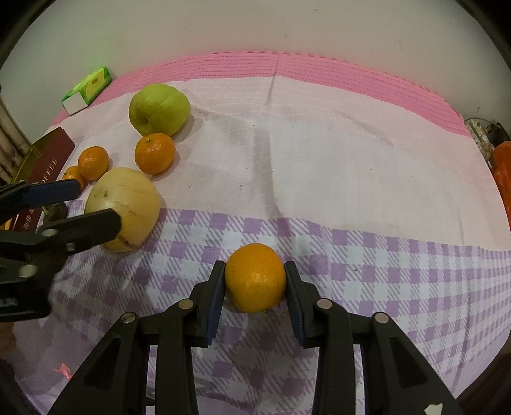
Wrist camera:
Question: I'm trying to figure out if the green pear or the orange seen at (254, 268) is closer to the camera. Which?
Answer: orange

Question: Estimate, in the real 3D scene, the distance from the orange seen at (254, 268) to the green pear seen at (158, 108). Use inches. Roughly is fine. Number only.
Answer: 6

